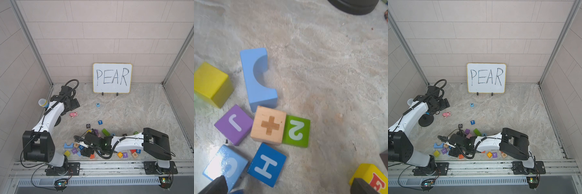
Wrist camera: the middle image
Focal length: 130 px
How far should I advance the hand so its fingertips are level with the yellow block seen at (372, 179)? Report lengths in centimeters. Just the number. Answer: 3
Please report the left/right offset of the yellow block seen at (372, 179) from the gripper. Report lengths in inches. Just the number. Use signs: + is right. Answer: +3
